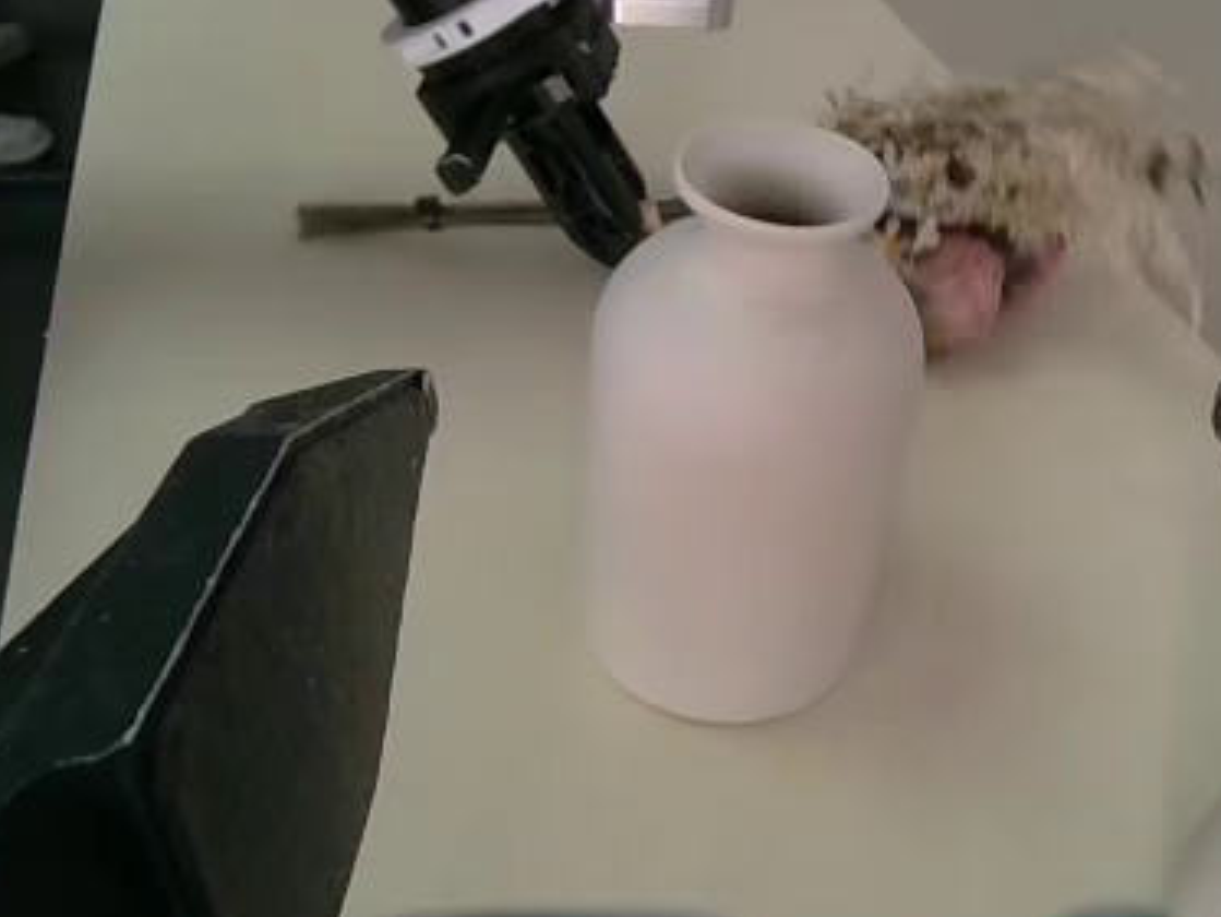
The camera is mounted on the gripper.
Q: From end to end, how long is the short vase @ 734,430? Tell me briefly.
A: Lengthwise, the short vase @ 734,430 comes in at around 14.8 cm.
Q: Depth of the short vase @ 734,430 from the viewer? Tell me briefly.
A: The distance between the lens and the short vase @ 734,430 is 27.5 cm.
Q: Edge to edge, how wide is the short vase @ 734,430? Tell me briefly.
A: From the image, the width of the short vase @ 734,430 is estimated at 7.4 cm.
